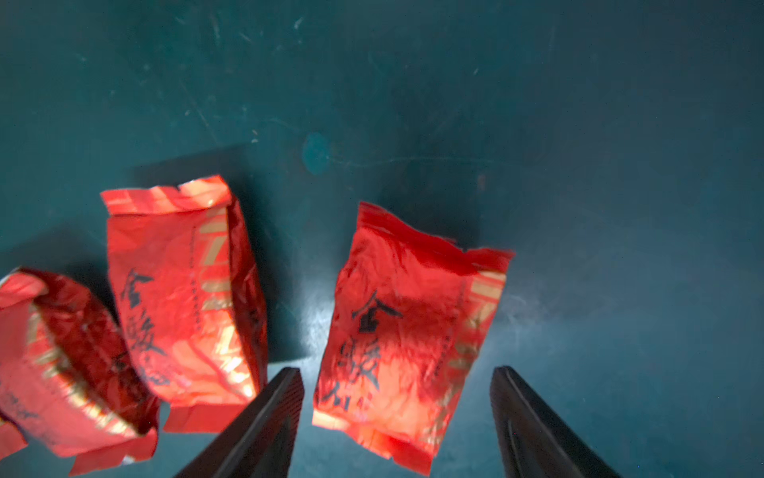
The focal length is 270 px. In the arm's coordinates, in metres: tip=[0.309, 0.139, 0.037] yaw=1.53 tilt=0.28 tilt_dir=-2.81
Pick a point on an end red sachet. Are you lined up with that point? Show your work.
End red sachet: pixel (408, 331)
Spot straight below the gripper: (391, 385)
Offset right in the image ≈ 0.006 m
Offset up in the image ≈ 0.024 m
Image right, in the arm's axes = (cos(yaw), sin(yaw)) = (cos(1.53), sin(1.53)) = (0.041, 0.999)
Image up, in the arm's axes = (-sin(yaw), cos(yaw)) = (-0.999, 0.041)
Move = offset right × image right + offset up × image up = 0.006 × (0.041, 0.999) + 0.024 × (-0.999, 0.041) = (-0.024, 0.007) m
New position = tip + move = (0.309, 0.139) + (-0.024, 0.007) = (0.285, 0.146) m
Distance to move = √((-0.024)² + 0.007²) = 0.025 m
Lined up (within 0.02 m)? 0.025 ≥ 0.02, so no
